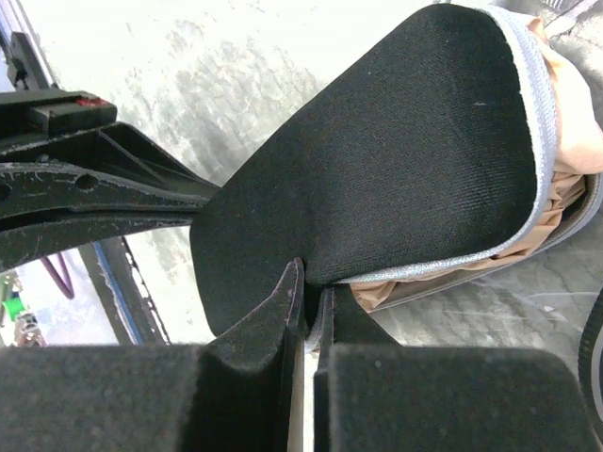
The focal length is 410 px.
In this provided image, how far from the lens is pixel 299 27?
0.201 metres

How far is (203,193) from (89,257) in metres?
0.322

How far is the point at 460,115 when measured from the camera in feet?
0.321

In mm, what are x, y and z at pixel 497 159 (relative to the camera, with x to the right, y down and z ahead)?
(47, -16, 93)

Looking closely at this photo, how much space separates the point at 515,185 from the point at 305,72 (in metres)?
0.139

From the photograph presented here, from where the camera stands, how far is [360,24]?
176 mm

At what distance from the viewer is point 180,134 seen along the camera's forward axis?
0.299 meters

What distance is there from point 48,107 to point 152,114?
0.125m

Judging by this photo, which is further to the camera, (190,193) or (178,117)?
(178,117)

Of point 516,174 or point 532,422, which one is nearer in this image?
point 532,422

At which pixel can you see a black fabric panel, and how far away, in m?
(382, 179), 0.114 m

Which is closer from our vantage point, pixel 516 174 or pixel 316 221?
pixel 516 174

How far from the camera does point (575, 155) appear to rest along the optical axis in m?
0.097

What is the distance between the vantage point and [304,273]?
0.133 metres

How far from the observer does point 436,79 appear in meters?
0.103

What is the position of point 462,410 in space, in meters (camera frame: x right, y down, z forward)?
(0.012, 0.014, 0.030)

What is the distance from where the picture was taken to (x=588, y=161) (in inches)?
3.84

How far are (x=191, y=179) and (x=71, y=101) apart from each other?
70 millimetres
